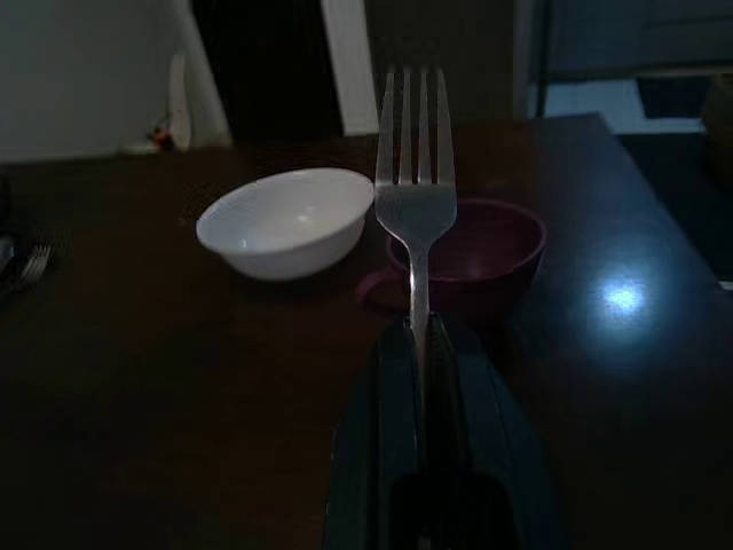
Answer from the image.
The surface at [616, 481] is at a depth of 0.217 m.
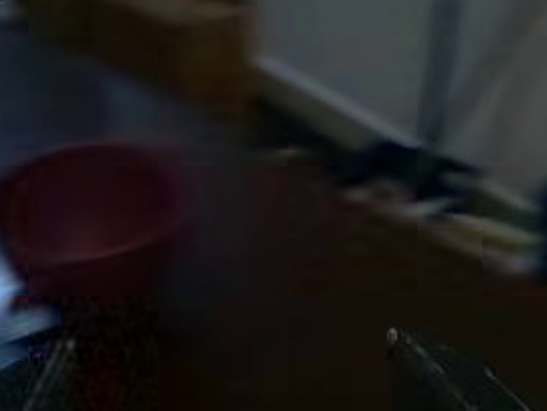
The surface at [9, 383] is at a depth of 0.088 m.
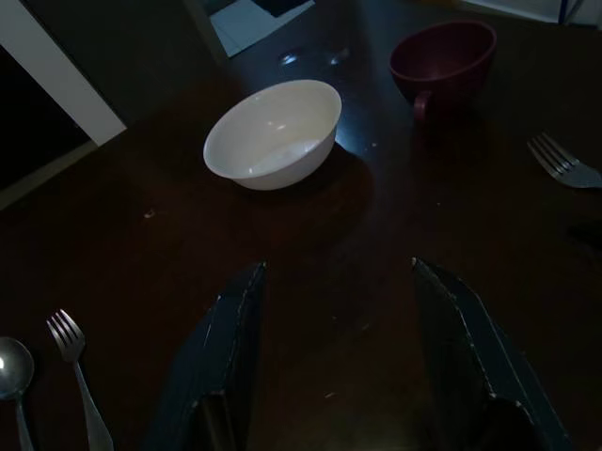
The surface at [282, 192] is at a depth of 0.392 m.
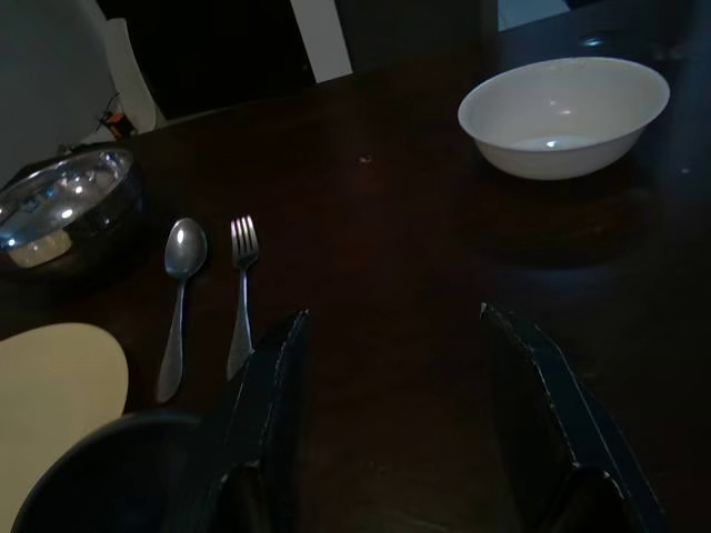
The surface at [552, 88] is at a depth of 0.403 m.
